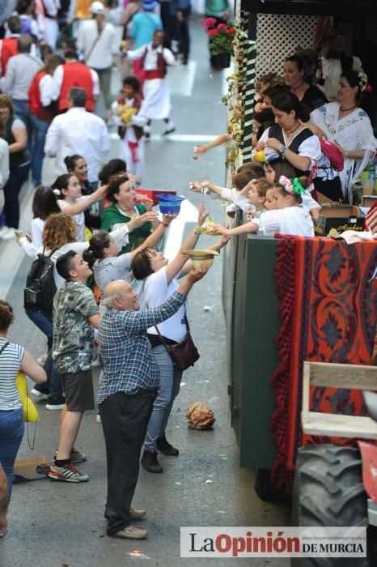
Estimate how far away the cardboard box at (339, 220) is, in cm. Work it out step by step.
Edges: (315, 225), (363, 217)
True size: about 37.5 cm
Size in pixels = sqrt((363 - 315)^2 + (225 - 217)^2) = 49 px
Focal length: about 2240 px
Distance = focal length * true size / size in pixels = 2240 * 37.5 / 49 = 1714.3 cm
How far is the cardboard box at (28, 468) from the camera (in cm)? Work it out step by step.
Edges: (13, 471), (47, 468)
True size: about 25.6 cm
Size in pixels = sqrt((47 - 13)^2 + (471 - 468)^2) = 34 px
Distance = focal length * true size / size in pixels = 2240 * 25.6 / 34 = 1686.6 cm
